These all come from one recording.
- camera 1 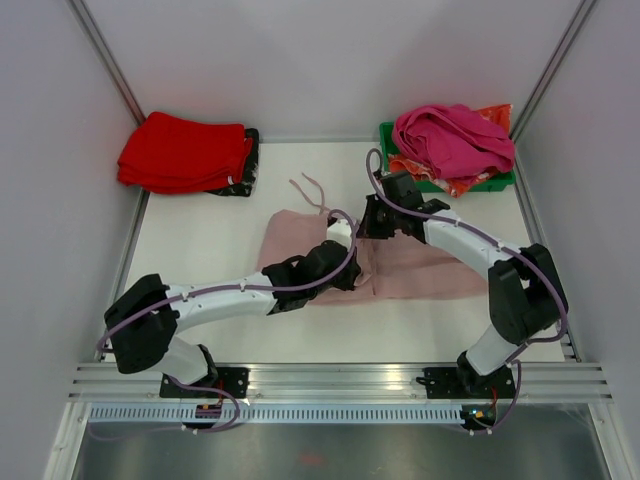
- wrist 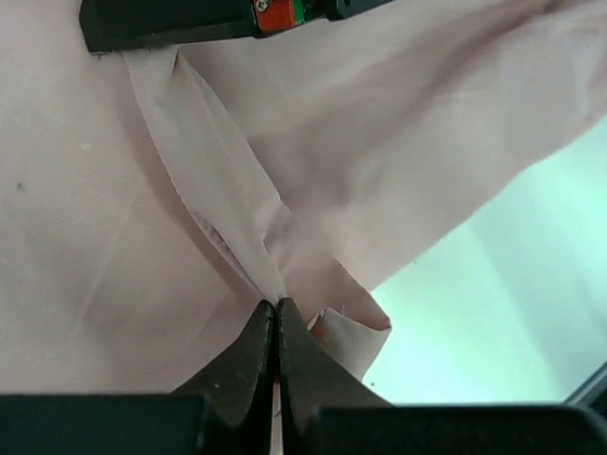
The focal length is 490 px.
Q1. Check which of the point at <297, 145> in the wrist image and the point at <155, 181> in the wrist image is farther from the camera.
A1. the point at <297, 145> in the wrist image

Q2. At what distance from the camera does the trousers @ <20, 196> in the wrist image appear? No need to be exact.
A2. 20 centimetres

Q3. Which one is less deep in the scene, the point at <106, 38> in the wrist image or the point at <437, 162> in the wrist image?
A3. the point at <106, 38> in the wrist image

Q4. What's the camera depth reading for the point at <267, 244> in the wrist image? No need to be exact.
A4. 21 centimetres

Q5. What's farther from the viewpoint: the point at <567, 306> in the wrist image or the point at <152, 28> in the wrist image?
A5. the point at <567, 306> in the wrist image

